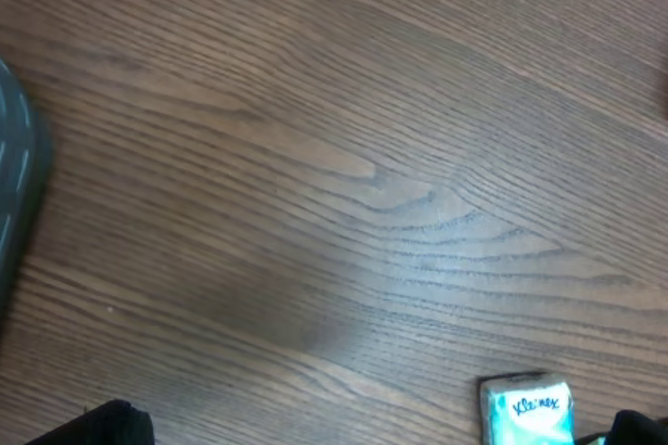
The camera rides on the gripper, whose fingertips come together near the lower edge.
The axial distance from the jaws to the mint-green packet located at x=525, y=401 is 0.150 m.
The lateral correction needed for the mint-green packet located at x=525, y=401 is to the right.
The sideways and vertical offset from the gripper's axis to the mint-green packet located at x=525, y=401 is 0.090 m right and 0.127 m down.
